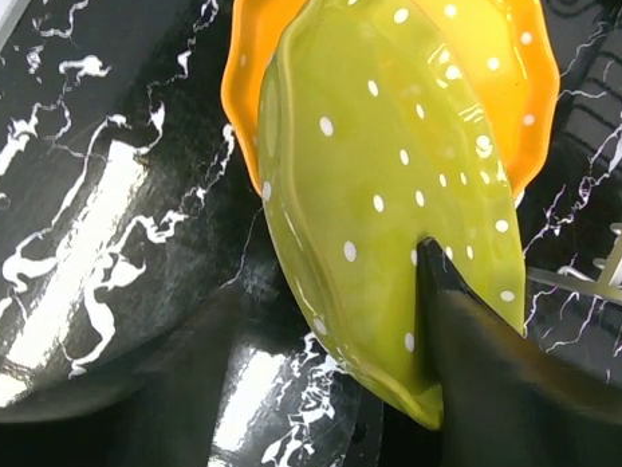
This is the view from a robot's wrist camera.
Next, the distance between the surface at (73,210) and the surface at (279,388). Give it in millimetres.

Roughly 153 millimetres.

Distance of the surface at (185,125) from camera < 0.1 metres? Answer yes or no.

No.

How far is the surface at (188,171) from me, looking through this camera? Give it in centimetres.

It's roughly 29.2 centimetres from the lens.

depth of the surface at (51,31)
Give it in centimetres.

Roughly 27.3 centimetres from the viewpoint.

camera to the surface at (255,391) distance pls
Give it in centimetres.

Looks like 31.3 centimetres.

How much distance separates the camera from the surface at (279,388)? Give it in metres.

Roughly 0.315 metres from the viewpoint.

